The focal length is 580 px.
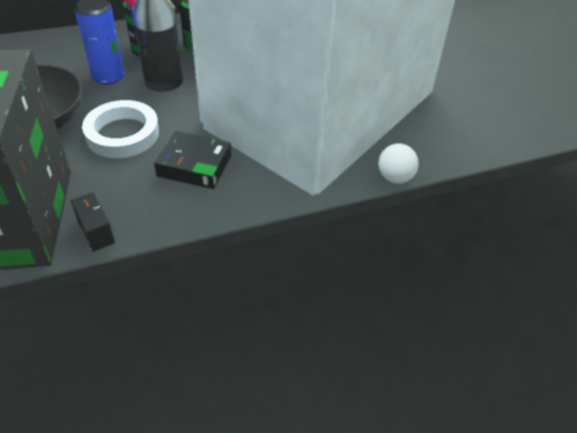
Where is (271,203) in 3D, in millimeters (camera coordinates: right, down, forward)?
(-23, -19, 803)

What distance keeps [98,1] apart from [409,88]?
1.646ft

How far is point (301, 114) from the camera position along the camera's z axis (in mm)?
728

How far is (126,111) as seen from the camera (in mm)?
902

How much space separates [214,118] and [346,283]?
890mm

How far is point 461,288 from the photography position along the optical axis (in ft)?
5.38

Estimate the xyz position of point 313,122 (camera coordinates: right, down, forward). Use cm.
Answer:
(3.2, -11.9, 72.1)

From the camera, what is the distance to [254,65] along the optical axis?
731mm

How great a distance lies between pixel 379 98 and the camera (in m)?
0.82

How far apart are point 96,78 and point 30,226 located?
376 mm

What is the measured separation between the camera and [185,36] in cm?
101.6

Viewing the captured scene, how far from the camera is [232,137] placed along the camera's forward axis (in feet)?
2.83

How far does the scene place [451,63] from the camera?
1050 millimetres

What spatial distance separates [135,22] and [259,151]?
0.28 meters

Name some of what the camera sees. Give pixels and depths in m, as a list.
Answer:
- can [100, 39]: 0.902 m
- box [93, 221]: 0.721 m
